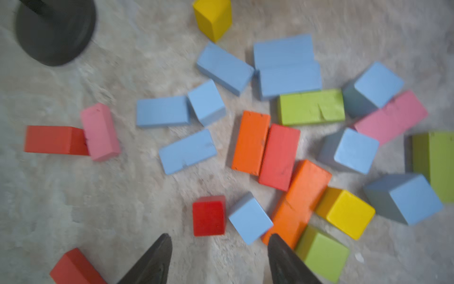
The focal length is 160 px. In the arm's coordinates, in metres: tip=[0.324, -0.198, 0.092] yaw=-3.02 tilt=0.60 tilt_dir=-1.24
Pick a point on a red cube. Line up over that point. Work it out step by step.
Red cube: at (208, 216)
Where the gripper would land: (229, 212)
Error right in the picture: about -0.018 m
Error up in the picture: about -0.003 m
Picture right, in the arm's axes = (cos(yaw), sin(yaw)) = (cos(-3.02), sin(-3.02)) = (-0.993, -0.121)
Picture up, in the arm's axes = (-sin(yaw), cos(yaw)) = (0.121, -0.993)
Move = error right * picture right + error up * picture up = -0.018 * (-0.993, -0.121) + (-0.003) * (0.121, -0.993) = (0.018, 0.005) m
Target = tip + move = (0.324, -0.198) + (0.018, 0.005) = (0.342, -0.193) m
Length of the move = sqrt(0.018^2 + 0.005^2) = 0.019 m
Lined up before the move (within 0.02 m)? 0.019 < 0.02, so yes
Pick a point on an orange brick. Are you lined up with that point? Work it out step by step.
Orange brick: at (298, 204)
Where the gripper would land: (229, 212)
Error right in the picture: about 0.065 m
Error up in the picture: about 0.006 m
Picture right, in the arm's axes = (cos(yaw), sin(yaw)) = (cos(-3.02), sin(-3.02)) = (-0.993, -0.121)
Picture up, in the arm's axes = (-sin(yaw), cos(yaw)) = (0.121, -0.993)
Move = error right * picture right + error up * picture up = 0.065 * (-0.993, -0.121) + 0.006 * (0.121, -0.993) = (-0.064, -0.014) m
Target = tip + move = (0.324, -0.198) + (-0.064, -0.014) = (0.260, -0.212) m
Length of the move = sqrt((-0.064)^2 + (-0.014)^2) = 0.066 m
Lined up (within 0.02 m)? 0.066 >= 0.02, so no
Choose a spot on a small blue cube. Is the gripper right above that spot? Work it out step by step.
Small blue cube: at (249, 218)
Where the gripper would land: (229, 212)
Error right in the picture: about 0.019 m
Error up in the picture: about -0.003 m
Picture right, in the arm's axes = (cos(yaw), sin(yaw)) = (cos(-3.02), sin(-3.02)) = (-0.993, -0.121)
Picture up, in the arm's axes = (-sin(yaw), cos(yaw)) = (0.121, -0.993)
Move = error right * picture right + error up * picture up = 0.019 * (-0.993, -0.121) + (-0.003) * (0.121, -0.993) = (-0.019, 0.001) m
Target = tip + move = (0.324, -0.198) + (-0.019, 0.001) = (0.305, -0.197) m
Length of the move = sqrt((-0.019)^2 + 0.001^2) = 0.019 m
Lined up (within 0.02 m)? 0.019 < 0.02, so yes
